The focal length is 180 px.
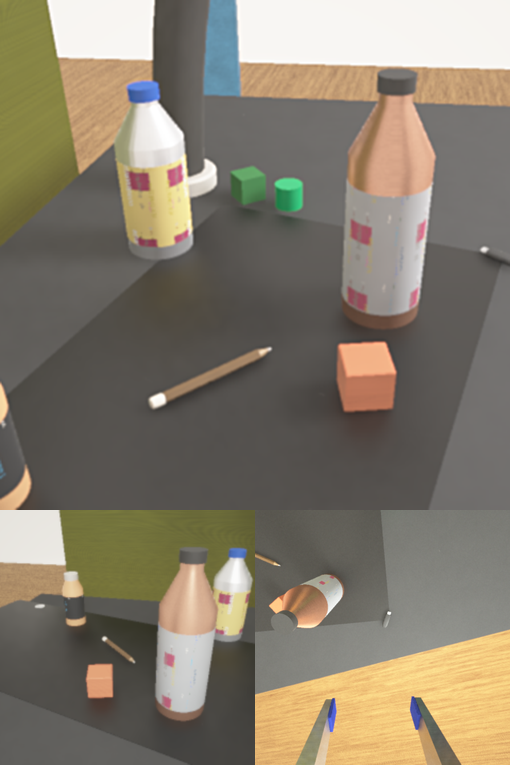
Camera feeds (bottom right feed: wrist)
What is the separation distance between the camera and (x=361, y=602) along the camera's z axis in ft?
1.398

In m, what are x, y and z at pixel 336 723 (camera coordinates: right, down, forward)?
(-0.540, 1.018, 2.051)

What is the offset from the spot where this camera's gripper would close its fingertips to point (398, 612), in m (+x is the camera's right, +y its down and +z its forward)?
(0.047, -0.119, 0.283)

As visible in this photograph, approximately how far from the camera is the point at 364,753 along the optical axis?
230.3 cm

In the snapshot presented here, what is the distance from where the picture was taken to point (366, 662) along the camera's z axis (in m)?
0.507

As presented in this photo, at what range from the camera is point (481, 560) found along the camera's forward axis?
38.4 cm

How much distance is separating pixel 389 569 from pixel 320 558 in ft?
0.508

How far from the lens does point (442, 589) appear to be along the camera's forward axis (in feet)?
1.348

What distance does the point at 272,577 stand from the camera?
401 mm

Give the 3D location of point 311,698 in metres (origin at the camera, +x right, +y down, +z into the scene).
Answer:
(-0.777, 0.669, 1.877)

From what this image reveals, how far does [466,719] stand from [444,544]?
2.045 m

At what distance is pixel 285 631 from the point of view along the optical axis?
0.736 feet

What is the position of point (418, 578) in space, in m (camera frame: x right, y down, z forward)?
(0.079, -0.132, 0.400)

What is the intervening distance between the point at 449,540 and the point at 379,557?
0.472 feet

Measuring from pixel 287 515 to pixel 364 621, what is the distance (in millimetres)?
273

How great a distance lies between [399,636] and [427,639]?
0.072 m

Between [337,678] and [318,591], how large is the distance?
5.159 ft

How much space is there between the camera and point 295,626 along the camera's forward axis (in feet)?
0.739

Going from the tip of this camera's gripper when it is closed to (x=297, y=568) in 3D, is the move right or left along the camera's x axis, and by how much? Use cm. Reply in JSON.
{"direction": "left", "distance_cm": 18.6}

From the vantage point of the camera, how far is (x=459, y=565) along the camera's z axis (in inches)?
15.27
